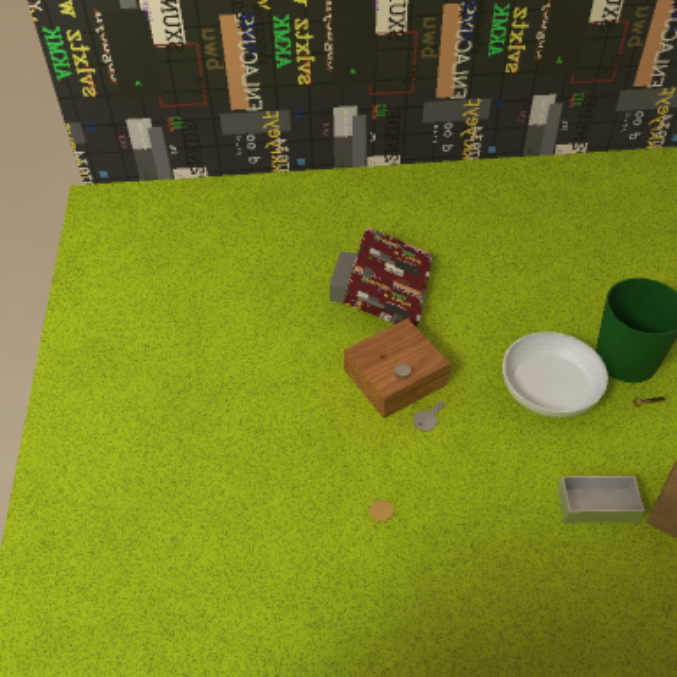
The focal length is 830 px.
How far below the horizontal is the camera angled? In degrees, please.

48

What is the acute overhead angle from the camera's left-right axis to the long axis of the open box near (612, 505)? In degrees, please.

0

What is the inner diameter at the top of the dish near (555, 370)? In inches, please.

4.0

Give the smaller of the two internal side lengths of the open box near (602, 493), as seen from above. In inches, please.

1.3

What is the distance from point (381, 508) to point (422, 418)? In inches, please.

4.3

